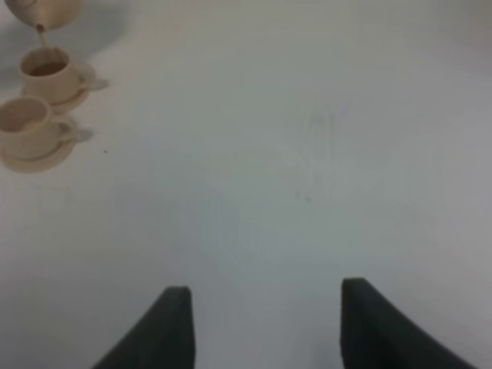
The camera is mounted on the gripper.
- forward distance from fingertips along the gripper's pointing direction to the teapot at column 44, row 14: 0.382 m
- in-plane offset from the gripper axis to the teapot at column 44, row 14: Left 0.196 m, up 0.055 m
